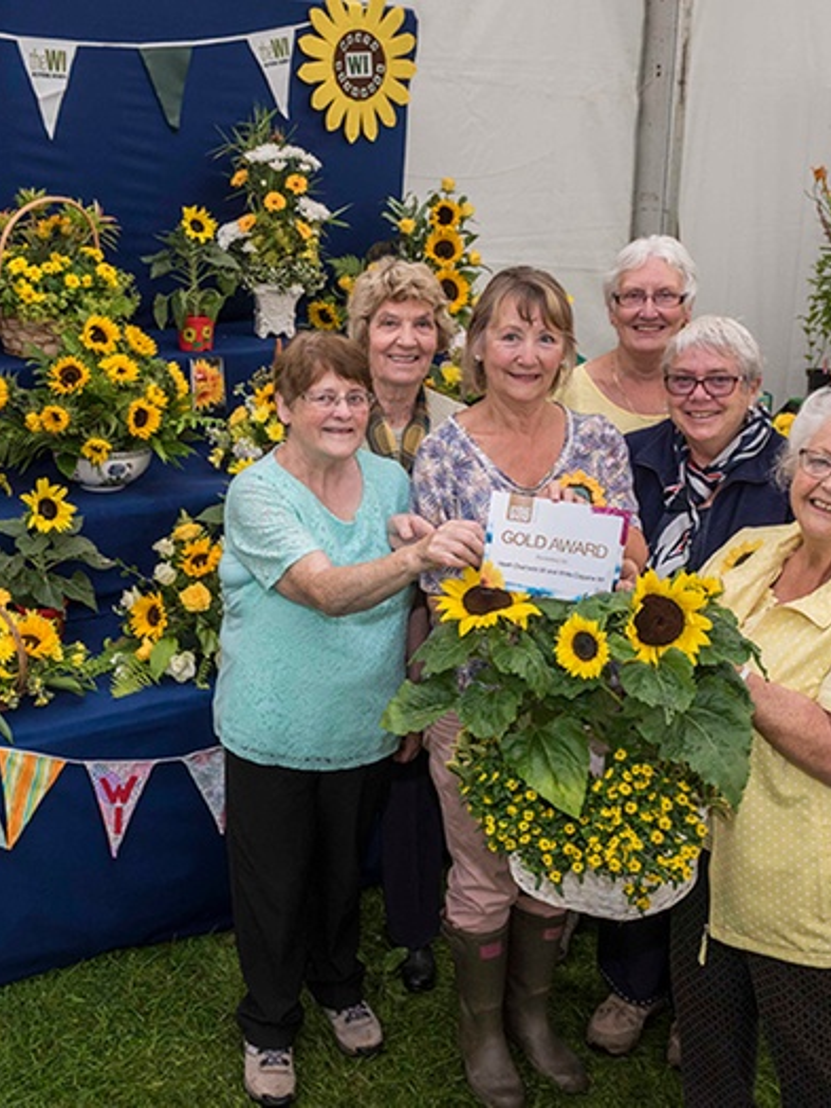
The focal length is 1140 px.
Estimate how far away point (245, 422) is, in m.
3.291
